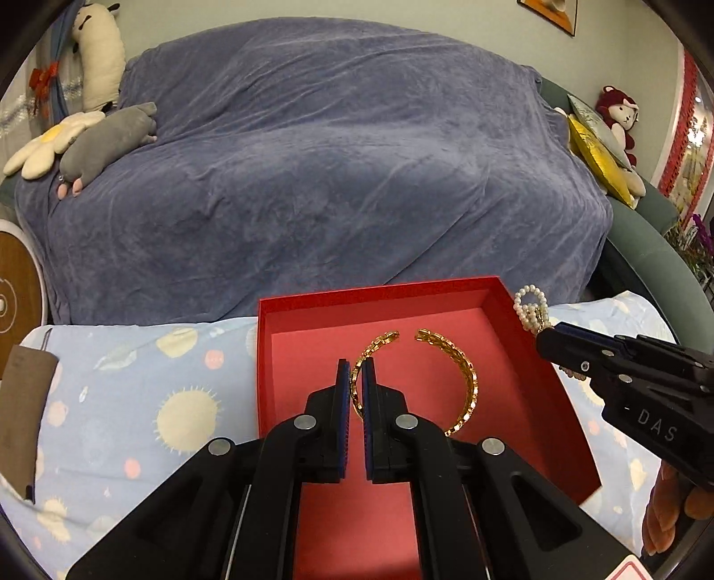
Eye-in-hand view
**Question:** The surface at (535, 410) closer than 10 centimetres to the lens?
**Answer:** no

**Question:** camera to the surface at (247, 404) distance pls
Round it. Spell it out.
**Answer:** twenty-one centimetres

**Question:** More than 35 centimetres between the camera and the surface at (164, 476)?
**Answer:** no

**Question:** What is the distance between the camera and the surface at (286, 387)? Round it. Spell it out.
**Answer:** twenty-two centimetres

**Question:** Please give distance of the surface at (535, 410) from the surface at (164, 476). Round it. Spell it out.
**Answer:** thirty-three centimetres

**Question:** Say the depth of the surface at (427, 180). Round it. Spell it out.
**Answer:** sixty-one centimetres

